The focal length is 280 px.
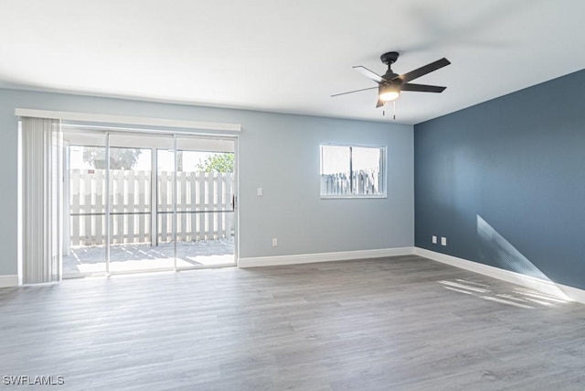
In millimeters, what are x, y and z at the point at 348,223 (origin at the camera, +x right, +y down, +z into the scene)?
(1033, 521, 5172)

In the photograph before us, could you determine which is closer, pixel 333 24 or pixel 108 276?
pixel 333 24

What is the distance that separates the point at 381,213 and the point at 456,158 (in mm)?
1565

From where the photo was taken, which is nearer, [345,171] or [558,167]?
[558,167]

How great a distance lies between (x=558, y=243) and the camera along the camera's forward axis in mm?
3305

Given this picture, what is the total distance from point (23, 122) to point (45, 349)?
10.1 feet

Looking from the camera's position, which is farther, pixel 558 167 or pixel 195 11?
pixel 558 167

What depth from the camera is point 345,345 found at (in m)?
2.20

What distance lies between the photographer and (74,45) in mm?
2570

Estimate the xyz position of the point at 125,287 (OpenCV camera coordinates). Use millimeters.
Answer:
(-2111, 1168, 3562)

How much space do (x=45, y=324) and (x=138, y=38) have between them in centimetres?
269

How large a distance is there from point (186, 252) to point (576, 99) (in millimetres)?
5577

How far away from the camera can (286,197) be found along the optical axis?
15.7 ft

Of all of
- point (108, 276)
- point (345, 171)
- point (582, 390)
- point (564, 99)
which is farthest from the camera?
point (345, 171)

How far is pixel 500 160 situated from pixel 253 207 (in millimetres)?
3699

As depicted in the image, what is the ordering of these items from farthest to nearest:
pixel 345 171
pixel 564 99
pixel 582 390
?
1. pixel 345 171
2. pixel 564 99
3. pixel 582 390

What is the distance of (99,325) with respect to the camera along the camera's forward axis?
254cm

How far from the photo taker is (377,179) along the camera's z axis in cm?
549

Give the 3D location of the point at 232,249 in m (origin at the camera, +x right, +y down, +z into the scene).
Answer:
(-1.01, 0.91, 4.75)

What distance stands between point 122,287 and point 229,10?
3389mm

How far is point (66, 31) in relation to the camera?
2350mm

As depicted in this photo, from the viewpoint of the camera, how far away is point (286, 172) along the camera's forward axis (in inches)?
189

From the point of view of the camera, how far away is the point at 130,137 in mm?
4305
